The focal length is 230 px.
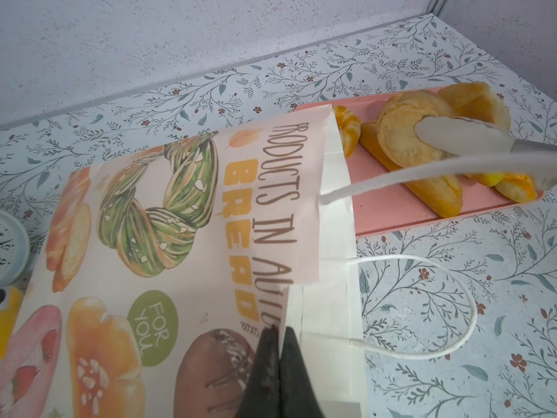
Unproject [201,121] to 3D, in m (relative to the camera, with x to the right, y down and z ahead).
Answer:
(-0.149, -0.158, 0.449)

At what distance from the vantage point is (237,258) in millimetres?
105

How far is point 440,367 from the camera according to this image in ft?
0.931

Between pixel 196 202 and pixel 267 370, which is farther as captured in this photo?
pixel 196 202

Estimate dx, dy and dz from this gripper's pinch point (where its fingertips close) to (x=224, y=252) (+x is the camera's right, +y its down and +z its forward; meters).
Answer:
(-0.024, -0.031, 0.016)

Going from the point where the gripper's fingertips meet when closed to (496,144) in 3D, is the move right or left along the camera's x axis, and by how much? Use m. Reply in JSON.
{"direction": "right", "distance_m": 0.209}

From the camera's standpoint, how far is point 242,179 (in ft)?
0.399

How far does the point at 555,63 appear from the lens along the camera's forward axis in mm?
542

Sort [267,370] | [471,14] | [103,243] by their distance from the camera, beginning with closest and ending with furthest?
[267,370], [103,243], [471,14]

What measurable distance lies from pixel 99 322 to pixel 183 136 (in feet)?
1.215

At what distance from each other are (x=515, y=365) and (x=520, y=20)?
28.59 inches

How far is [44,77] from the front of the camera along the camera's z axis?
0.425m

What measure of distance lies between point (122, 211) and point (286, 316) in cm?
12.3

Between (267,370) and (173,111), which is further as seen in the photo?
(173,111)

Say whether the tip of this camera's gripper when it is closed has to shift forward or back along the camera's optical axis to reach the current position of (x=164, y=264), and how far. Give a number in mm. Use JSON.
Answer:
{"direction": "forward", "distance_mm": 28}

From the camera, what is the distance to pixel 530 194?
35.9 centimetres

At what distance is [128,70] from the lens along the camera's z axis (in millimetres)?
479

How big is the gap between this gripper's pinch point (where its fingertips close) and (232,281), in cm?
2.9

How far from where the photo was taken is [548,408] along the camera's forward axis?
0.889ft

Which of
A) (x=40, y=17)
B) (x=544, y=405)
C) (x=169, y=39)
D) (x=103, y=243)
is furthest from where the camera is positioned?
(x=169, y=39)

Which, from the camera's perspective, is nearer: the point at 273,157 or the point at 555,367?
the point at 273,157

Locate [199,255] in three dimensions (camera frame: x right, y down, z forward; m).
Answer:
(-0.040, 0.021, 0.118)

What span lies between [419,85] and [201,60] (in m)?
0.492

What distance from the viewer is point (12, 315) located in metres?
0.242

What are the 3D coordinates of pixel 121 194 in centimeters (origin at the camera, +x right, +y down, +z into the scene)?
(-10.4, -0.9, 15.5)

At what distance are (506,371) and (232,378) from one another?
14.65 inches

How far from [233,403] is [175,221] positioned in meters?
0.086
